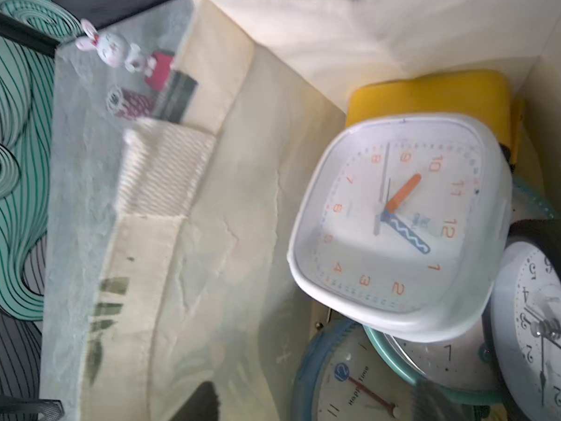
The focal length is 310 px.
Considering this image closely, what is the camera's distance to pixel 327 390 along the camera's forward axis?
0.19 meters

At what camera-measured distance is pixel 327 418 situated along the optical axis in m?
0.18

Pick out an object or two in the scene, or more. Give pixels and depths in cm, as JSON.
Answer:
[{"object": "white square alarm clock", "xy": [396, 228], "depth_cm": 14.0}]

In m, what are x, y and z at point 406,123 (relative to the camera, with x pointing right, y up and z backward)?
(0.062, 0.039, -0.150)

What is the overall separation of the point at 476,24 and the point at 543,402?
0.433ft

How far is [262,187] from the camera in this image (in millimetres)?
194

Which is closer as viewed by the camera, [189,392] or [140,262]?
[140,262]

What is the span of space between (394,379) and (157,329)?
148 mm

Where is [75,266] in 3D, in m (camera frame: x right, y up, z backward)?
(-0.375, -0.097, -0.616)

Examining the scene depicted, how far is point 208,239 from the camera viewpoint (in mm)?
174

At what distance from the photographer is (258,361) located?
218 millimetres

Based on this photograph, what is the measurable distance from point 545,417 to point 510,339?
0.03 meters

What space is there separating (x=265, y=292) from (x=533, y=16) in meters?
0.20

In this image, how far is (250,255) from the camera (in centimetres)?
20.5

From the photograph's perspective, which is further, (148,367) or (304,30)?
(148,367)

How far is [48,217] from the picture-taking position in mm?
673

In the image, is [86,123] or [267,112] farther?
[86,123]

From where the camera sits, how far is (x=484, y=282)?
0.377 feet
